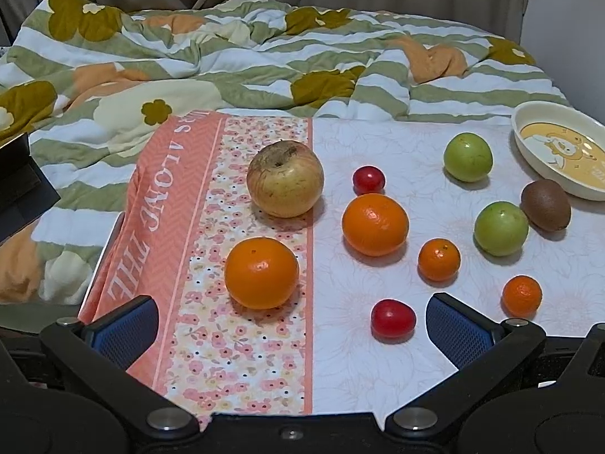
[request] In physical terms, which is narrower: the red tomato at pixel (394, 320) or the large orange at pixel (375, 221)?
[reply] red tomato
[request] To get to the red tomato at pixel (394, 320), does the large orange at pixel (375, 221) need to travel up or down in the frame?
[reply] down
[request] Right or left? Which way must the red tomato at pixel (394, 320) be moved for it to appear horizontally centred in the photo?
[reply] left
